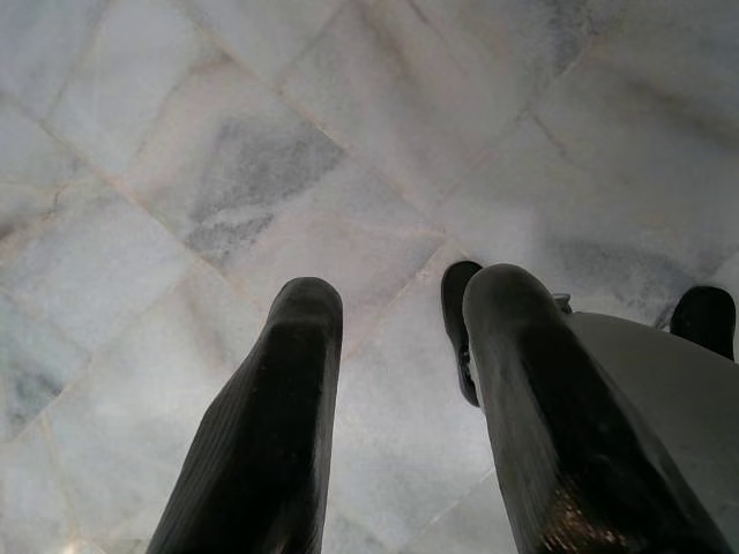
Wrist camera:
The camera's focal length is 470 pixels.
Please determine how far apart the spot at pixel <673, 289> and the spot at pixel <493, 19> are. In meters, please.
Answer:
Somewhere around 0.415 m.
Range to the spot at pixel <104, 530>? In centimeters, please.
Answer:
70.3 cm.
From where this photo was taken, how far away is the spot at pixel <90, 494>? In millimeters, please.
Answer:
702 mm.
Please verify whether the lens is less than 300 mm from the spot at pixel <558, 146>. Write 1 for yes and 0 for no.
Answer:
0
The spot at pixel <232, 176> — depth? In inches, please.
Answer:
I'd estimate 25.4 in.
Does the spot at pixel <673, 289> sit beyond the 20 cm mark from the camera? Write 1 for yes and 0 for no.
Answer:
1
